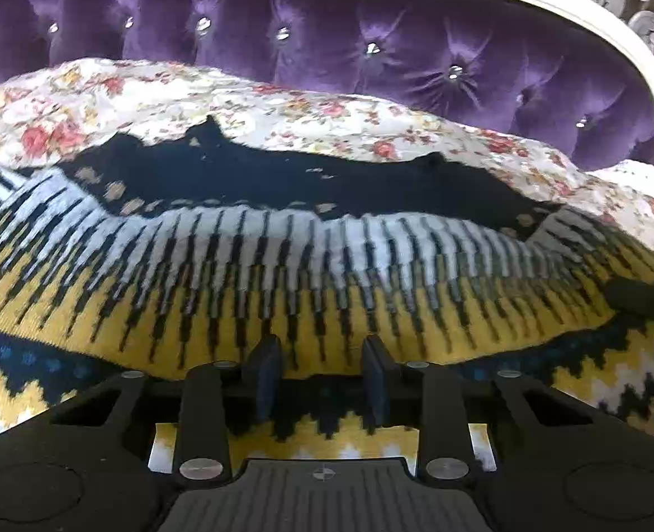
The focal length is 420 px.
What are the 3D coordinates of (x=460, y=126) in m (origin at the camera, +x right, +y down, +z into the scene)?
(0.141, -0.146, 0.407)

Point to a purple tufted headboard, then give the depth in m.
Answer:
(328, 34), 0.383 m

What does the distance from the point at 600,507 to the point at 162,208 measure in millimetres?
204

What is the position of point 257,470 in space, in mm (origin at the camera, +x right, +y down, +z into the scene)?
(-12, 35, 64)

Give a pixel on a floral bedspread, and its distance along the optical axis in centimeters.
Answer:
[115, 102], 28.8 centimeters

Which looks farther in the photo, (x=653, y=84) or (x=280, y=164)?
(x=653, y=84)

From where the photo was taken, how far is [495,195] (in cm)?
26.1

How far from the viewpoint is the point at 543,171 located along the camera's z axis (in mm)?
376

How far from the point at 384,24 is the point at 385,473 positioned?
16.48 inches

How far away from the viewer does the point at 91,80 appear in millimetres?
331

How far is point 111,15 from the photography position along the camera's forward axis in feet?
1.150

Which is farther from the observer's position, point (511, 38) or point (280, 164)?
point (511, 38)

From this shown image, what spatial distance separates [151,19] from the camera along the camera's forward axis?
1.196 ft

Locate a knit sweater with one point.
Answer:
[272,269]

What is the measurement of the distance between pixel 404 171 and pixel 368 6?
0.210 meters

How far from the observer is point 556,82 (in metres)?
0.386

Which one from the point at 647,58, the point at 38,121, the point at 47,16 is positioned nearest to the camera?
the point at 38,121

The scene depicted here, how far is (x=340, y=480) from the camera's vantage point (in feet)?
0.204

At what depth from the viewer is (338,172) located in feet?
0.888
